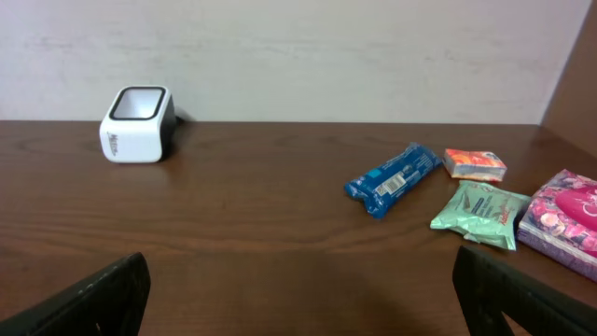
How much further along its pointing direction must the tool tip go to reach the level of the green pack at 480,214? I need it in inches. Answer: 8.3 in in the pointing direction.
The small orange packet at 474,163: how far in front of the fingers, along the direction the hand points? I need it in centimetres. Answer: 33.9 cm from the fingertips.
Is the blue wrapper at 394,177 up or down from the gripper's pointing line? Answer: To aim directly at the blue wrapper at 394,177, the end effector must shift, in its own frame, down.
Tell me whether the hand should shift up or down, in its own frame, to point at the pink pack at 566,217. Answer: To aim directly at the pink pack at 566,217, the end effector must shift, in its own frame, down.
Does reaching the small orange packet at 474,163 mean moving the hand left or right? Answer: Looks like right.
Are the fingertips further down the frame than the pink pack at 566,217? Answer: Yes.
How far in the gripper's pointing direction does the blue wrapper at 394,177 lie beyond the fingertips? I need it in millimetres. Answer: Approx. 277 mm.
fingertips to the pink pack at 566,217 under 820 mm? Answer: yes
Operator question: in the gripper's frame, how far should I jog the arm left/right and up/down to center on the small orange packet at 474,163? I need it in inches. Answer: Move 10.3 in to the right and 4.3 in down.
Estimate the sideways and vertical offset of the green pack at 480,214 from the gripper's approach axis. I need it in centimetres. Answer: The in-plane displacement from the gripper axis to the green pack at 480,214 amounts to 20.4 cm to the right and 11.5 cm down.
